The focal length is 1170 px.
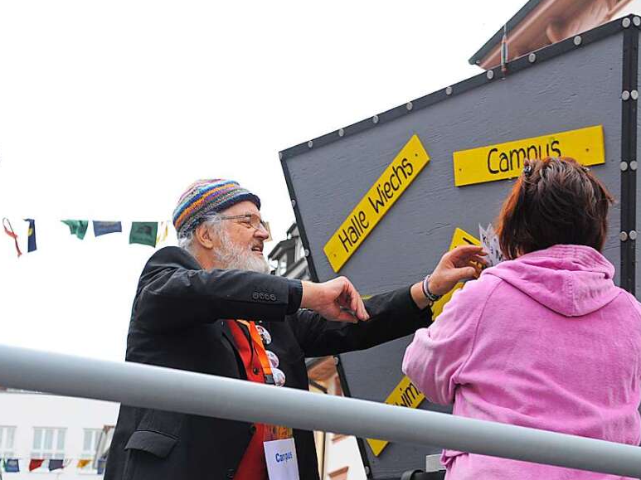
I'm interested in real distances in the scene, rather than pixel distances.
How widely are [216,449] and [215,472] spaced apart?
0.05 meters

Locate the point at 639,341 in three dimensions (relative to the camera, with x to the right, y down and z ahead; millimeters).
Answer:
(602, 191, 2213)

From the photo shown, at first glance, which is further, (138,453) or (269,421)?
(138,453)

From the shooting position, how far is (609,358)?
7.04 feet

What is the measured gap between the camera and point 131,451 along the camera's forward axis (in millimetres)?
2709

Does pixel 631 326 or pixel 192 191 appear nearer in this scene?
pixel 631 326

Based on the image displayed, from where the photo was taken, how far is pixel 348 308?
2.86 m

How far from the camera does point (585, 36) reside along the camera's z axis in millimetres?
2900

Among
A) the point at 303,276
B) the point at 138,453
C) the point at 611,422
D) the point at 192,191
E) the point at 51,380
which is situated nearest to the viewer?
the point at 51,380

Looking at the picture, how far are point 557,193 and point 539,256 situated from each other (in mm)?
145

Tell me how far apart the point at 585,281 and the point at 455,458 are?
1.35 ft

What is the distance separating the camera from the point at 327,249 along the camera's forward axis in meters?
3.77

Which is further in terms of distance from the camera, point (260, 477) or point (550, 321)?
point (260, 477)

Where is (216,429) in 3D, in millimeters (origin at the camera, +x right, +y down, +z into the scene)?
(-240, 439, 2710)

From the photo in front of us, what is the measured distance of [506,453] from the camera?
4.45ft

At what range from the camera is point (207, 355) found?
284 cm

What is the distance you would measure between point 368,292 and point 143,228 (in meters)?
6.72

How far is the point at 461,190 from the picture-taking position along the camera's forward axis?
324cm

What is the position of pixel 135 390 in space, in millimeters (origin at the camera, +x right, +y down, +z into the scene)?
(-176, 144, 1116)

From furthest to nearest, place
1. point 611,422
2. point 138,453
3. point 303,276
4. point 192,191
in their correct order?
point 303,276 > point 192,191 > point 138,453 > point 611,422

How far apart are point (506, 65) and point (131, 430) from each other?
4.47 feet

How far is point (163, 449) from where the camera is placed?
2.66 meters

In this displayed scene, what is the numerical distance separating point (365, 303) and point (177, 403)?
6.86 ft
